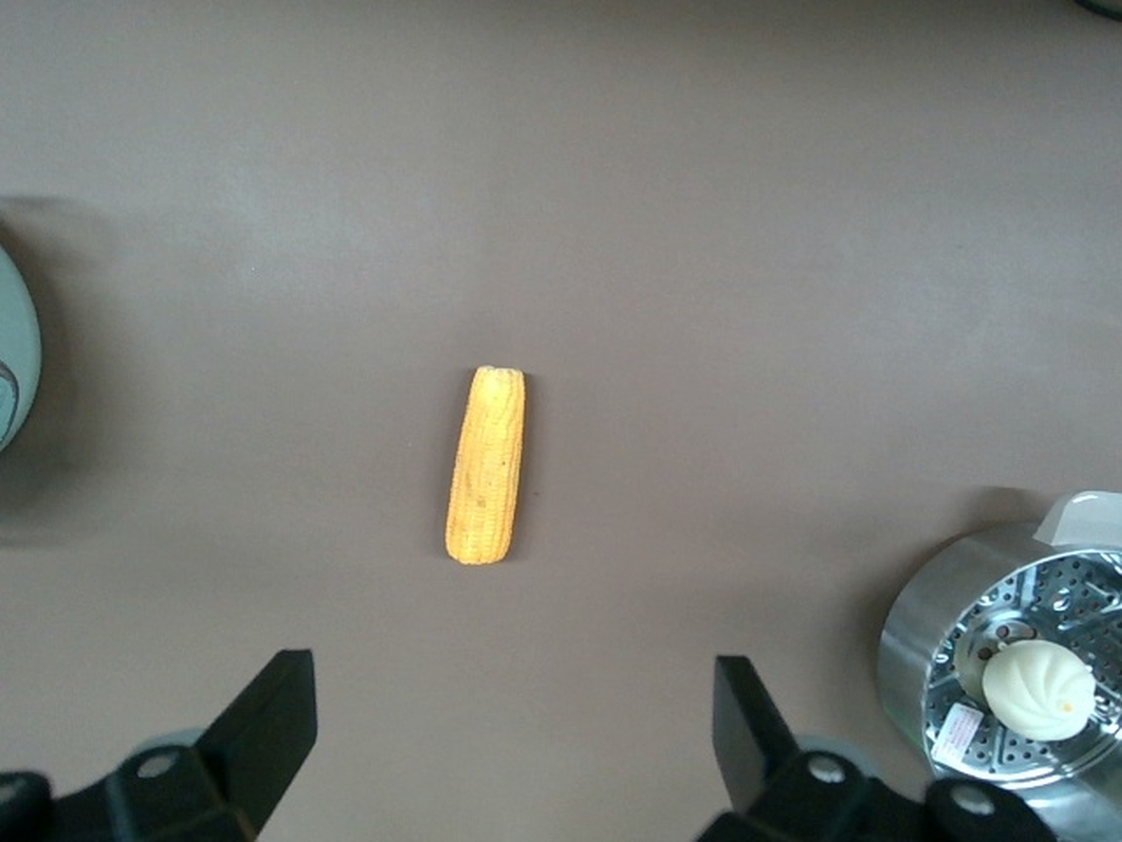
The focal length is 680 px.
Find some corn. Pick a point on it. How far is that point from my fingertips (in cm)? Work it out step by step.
Where the fingertips would meet: at (520, 670), depth ≈ 16.4 cm
Corn: at (488, 456), depth ≈ 50.9 cm
Forward = object depth − fingertip depth = 50.9 − 16.4 = 34.5 cm
Right of the fingertips ≈ -4.7 cm
Down from the fingertips ≈ -3.5 cm
Distance = √(forward² + right² + down²) = √(34.5² + (-4.7)² + (-3.5)²) = 35.0 cm
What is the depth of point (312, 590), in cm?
57.0
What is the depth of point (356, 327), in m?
0.545
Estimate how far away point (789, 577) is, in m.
0.566
